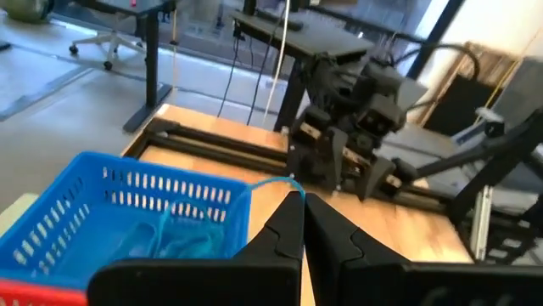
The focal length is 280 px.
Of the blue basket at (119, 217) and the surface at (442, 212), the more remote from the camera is the surface at (442, 212).
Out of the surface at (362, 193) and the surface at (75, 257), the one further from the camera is the surface at (362, 193).
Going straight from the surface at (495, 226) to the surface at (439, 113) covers 226.0 centimeters.
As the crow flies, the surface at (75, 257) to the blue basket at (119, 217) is 4.4 centimeters.
